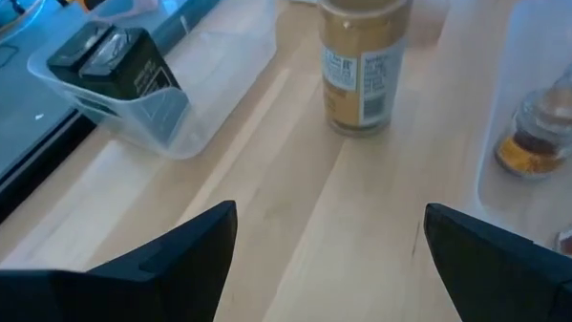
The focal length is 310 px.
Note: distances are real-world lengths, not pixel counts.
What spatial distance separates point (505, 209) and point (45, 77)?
1.151 feet

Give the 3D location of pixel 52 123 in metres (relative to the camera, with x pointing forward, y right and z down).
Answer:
(0.301, -0.224, -0.036)

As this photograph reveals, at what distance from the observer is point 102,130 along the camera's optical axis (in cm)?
31.2

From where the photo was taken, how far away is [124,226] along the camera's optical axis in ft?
0.813

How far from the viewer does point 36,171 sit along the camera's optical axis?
0.282m

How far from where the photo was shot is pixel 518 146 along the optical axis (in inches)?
7.91

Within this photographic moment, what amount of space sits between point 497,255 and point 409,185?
0.168 m

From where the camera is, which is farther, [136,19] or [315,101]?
[136,19]

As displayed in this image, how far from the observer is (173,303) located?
65 mm

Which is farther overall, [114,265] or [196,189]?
[196,189]

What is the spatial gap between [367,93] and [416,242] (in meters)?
0.109

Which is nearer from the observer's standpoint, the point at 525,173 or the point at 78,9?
the point at 525,173

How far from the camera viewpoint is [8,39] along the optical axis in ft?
7.063

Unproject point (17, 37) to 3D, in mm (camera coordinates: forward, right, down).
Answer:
(2152, -1828, -840)

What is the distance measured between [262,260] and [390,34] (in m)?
0.169

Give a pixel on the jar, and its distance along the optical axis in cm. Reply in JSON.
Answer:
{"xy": [366, 58], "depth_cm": 19.4}

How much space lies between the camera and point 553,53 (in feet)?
0.930

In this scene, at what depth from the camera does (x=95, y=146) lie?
0.302 meters
